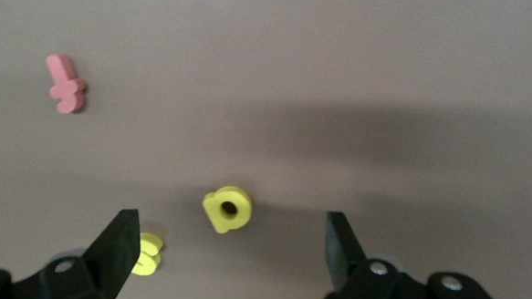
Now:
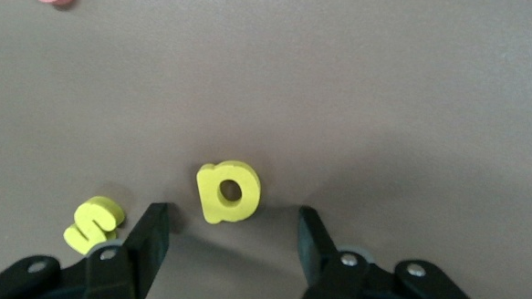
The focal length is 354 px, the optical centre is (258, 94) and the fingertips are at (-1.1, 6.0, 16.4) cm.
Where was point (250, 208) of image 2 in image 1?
[246, 216]
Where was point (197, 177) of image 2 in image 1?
[203, 204]
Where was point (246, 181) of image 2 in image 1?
[239, 200]
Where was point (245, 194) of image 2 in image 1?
[240, 208]
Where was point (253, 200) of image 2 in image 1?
[246, 210]
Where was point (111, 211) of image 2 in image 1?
[151, 241]
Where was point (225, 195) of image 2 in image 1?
[228, 211]
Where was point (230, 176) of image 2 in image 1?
[226, 199]
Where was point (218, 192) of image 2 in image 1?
[221, 211]
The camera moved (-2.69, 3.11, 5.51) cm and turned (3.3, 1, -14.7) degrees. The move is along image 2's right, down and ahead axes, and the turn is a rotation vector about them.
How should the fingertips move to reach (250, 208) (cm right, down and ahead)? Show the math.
In image 1: (246, 216)
Lens distortion: small
With the camera's turn undone = (246, 216) rotated by (-3.3, -1, 14.7) degrees = (206, 231)
Parallax in x = 206 - 250 = -44 px
Pixels from centre = 206 - 258 = -52 px
Depth = (focal length * move right - pixels from centre * move ahead) / parallax = (354 * (-2.69) - (-52) * 5.51) / (-44) = (-952.26 - (-286.52)) / (-44) = -665.74 / (-44) = 15.1 cm
Right of the camera = (x - centre x) * depth / focal length = (250 - 258) * 15.1 / 354 = -0.3 cm
Down from the camera = (y - centre y) * depth / focal length = (208 - 94) * 15.1 / 354 = 4.9 cm
From the fingertips = (right, down, depth) - fingertips = (-0.3, 4.9, 15.1) - (-1.1, 6.0, 16.4) = (0.8, -1.1, -1.3) cm
Is that point where the fingertips would close? maybe
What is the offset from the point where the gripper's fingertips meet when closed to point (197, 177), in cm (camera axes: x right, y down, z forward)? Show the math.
In image 1: (203, 204)
Lens distortion: small
With the camera's turn undone = (203, 204) rotated by (-3.3, -1, 14.7) degrees = (166, 208)
Parallax in x = 166 - 197 = -31 px
Pixels from centre = 166 - 258 = -92 px
Depth = (focal length * move right - pixels from centre * move ahead) / parallax = (354 * (-2.69) - (-92) * 5.51) / (-31) = (-952.26 - (-506.92)) / (-31) = -445.34 / (-31) = 14.4 cm
Right of the camera = (x - centre x) * depth / focal length = (197 - 258) * 14.4 / 354 = -2.5 cm
Down from the camera = (y - centre y) * depth / focal length = (177 - 94) * 14.4 / 354 = 3.4 cm
From the fingertips = (right, down, depth) - fingertips = (-2.5, 3.4, 14.4) - (-1.1, 6.0, 16.4) = (-1.4, -2.6, -2.0) cm
Is that point where the fingertips would close? no
